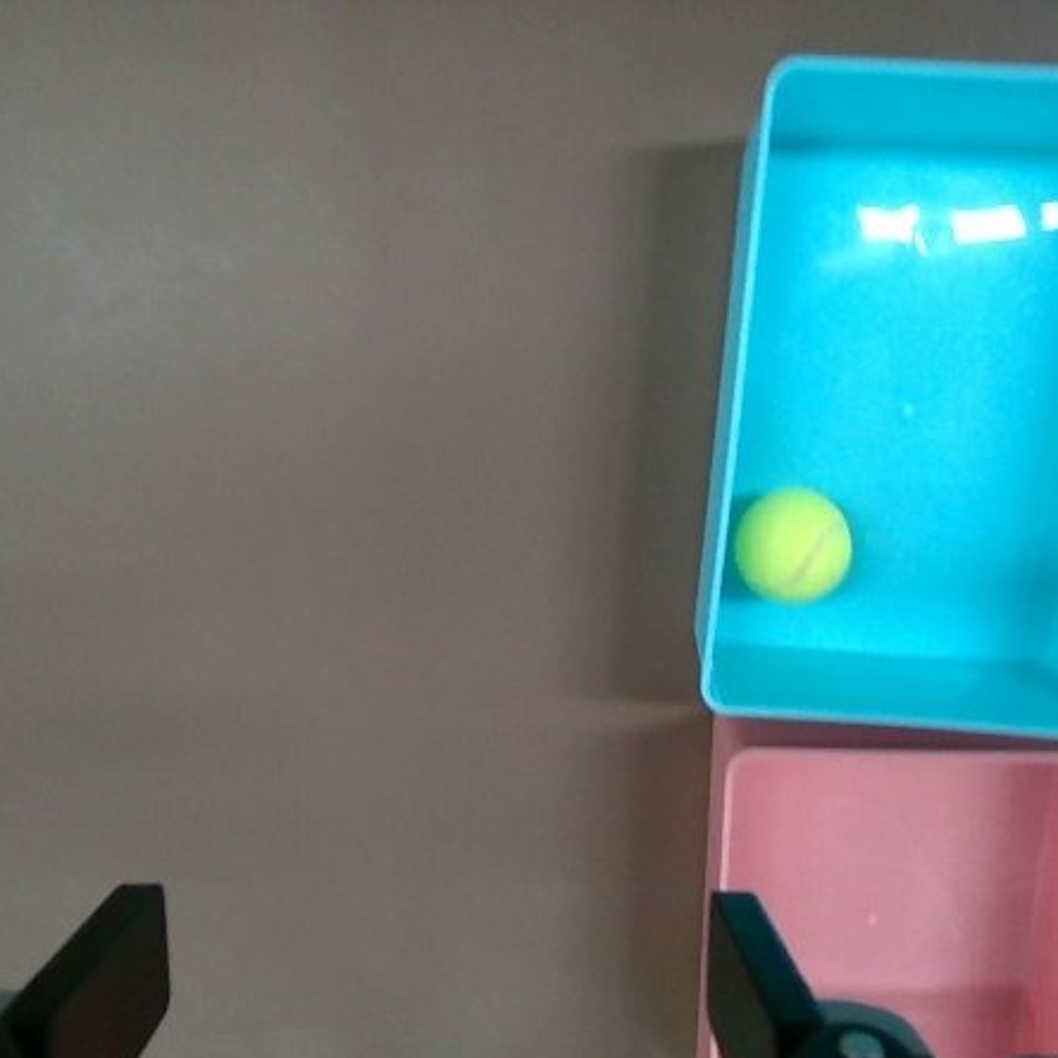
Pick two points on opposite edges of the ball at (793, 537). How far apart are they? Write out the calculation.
True span ≈ 6.0 cm
Edges: (793, 489), (793, 601)
Span in the image = 601 - 489 = 112 px
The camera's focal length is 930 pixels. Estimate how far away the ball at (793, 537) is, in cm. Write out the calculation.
Depth = focal length × true span / span in the image = 930 × 6.0 / 112 = 49.8 cm
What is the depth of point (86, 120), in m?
0.50
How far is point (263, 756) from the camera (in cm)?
58.3
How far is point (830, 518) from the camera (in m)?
0.49
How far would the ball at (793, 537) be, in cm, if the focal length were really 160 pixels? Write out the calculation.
Depth = focal length × true span / span in the image = 160 × 6.0 / 112 = 8.6 cm
